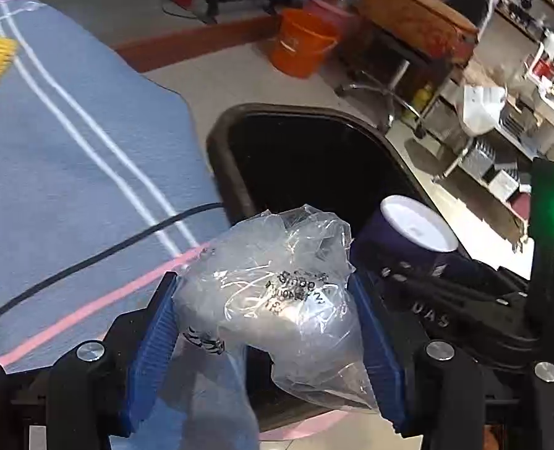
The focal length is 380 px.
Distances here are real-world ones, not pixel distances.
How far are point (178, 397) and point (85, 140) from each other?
146 mm

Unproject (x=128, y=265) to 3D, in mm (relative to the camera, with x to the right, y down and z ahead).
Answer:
(-66, 19, 160)

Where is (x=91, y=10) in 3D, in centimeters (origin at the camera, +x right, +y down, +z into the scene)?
(-73.7, -82.8, 119.6)

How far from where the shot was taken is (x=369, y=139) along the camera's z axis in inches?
15.71

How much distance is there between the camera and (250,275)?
0.384ft

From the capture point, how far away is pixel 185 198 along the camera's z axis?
20.0 cm

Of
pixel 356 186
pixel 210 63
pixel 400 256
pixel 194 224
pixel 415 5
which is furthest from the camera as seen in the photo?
pixel 210 63

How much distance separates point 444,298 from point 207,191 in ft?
0.462

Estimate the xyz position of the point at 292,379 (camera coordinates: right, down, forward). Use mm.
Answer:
(5, 50, 115)

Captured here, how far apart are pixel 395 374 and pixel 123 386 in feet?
0.186

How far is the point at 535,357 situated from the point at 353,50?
2097mm

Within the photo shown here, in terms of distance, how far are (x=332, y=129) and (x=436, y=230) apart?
207mm

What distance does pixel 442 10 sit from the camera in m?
1.246

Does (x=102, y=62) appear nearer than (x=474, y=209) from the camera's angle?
Yes

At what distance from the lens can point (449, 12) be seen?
1259mm

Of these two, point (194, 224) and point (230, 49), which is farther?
point (230, 49)

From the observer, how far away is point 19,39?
0.230 m

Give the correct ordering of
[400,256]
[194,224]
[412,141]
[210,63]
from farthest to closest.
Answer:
[412,141] > [210,63] > [400,256] > [194,224]

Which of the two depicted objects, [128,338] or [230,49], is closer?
[128,338]

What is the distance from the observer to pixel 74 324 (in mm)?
136

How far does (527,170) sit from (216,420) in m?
1.635

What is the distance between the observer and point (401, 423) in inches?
2.67

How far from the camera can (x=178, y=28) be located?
1.322m
